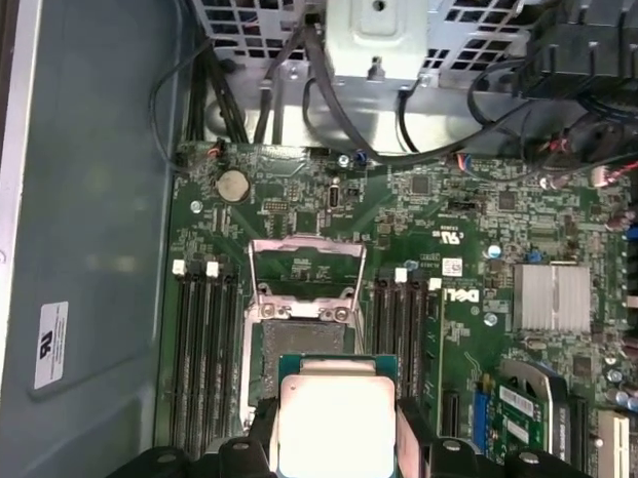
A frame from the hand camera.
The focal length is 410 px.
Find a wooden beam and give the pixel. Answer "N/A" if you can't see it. N/A
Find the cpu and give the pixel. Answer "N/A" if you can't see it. <334, 424>
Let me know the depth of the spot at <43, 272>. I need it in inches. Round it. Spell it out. Six inches
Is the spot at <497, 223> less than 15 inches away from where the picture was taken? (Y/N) Y
